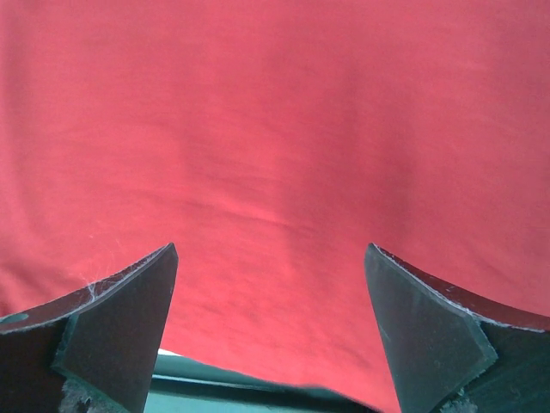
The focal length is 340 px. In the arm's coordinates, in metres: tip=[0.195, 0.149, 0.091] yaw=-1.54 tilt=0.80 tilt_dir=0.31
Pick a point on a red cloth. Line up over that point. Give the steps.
Red cloth: pixel (270, 137)
Going straight down, the gripper lands at: (301, 226)
Gap right in the picture ~ -0.020 m
Gap up in the picture ~ 0.059 m
Picture right, in the arm's axes = (cos(yaw), sin(yaw)) = (cos(-1.54), sin(-1.54)) = (0.031, -1.000)
Picture up, in the arm's axes = (-sin(yaw), cos(yaw)) = (1.000, 0.031)
Move = gap right * picture right + gap up * picture up = -0.020 * (0.031, -1.000) + 0.059 * (1.000, 0.031) = (0.058, 0.022) m
Target = tip + move = (0.195, 0.149) + (0.058, 0.022) = (0.253, 0.171) m
Distance to move = sqrt(0.058**2 + 0.022**2) = 0.062 m
Lined up before moving (within 0.02 m)? 0.062 >= 0.02, so no
